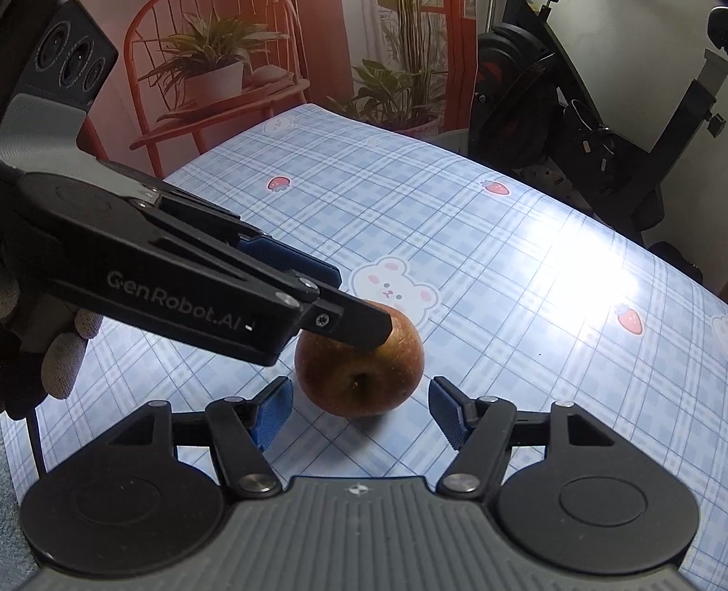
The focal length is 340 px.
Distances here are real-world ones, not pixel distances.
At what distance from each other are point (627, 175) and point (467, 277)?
0.71 meters

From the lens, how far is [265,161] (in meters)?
0.37

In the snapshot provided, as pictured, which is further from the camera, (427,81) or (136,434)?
(427,81)

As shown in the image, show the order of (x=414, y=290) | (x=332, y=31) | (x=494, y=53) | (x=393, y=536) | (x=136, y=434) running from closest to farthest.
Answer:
(x=393, y=536), (x=136, y=434), (x=414, y=290), (x=332, y=31), (x=494, y=53)

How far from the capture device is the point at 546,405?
0.17 meters

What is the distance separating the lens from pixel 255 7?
0.52 metres

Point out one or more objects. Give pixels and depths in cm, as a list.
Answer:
- cloth (500, 214): 28.0 cm

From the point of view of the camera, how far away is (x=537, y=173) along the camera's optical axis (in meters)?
0.86

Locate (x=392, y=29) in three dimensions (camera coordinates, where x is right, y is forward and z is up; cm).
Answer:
(7.4, 66.8, 64.5)

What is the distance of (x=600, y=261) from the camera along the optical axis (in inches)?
9.45

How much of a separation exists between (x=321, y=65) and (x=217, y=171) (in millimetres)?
508

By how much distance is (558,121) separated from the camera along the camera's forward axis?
73.8 cm

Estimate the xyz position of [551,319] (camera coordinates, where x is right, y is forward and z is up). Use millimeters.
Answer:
(126, 211, -16)

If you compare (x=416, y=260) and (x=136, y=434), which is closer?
(x=136, y=434)

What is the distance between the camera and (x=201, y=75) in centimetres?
58.9

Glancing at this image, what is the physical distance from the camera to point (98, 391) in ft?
0.66

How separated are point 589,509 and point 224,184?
393 mm

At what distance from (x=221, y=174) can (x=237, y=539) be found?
398mm
